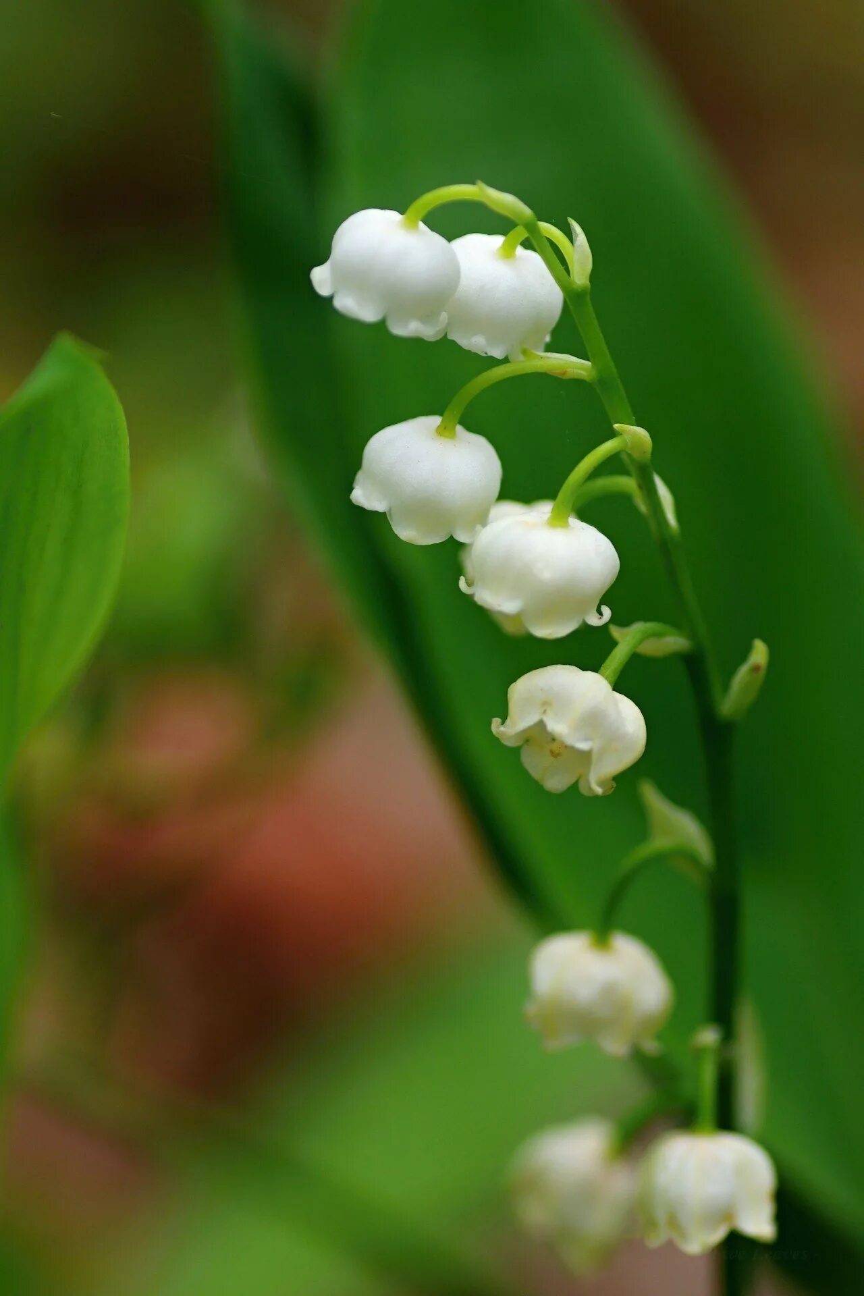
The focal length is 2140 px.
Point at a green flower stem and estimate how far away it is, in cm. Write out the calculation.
Location: (693, 661)
Edge pixels: (530, 218), (732, 1128)
Size in pixels = √((732 − 530)² + (1128 − 218)²) = 932 px
True size ≈ 5.3 cm
Depth = focal length × true size / size in pixels = 2140 × 5.3 / 932 = 12.2 cm
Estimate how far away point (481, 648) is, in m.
0.16
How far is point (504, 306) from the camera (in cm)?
11.0
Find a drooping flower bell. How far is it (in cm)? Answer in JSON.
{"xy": [542, 570], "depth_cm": 11.0}
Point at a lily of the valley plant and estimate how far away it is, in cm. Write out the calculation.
Location: (576, 712)
Edge pixels: (460, 191), (724, 1287)
Size in pixels = √((724 − 460)² + (1287 − 191)²) = 1127 px
True size ≈ 6.1 cm
Depth = focal length × true size / size in pixels = 2140 × 6.1 / 1127 = 11.6 cm
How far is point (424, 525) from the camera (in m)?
0.11
